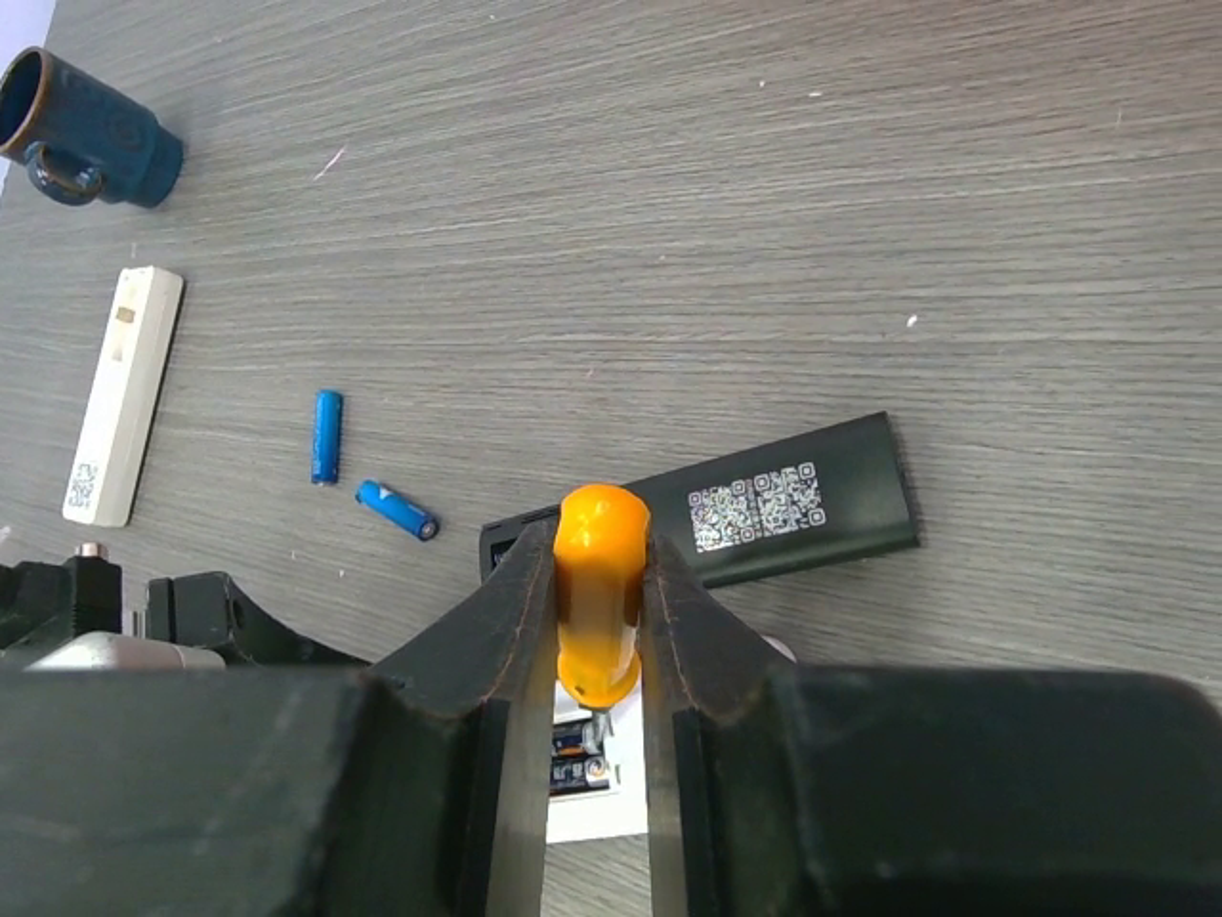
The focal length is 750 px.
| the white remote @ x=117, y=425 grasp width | 3.8 cm |
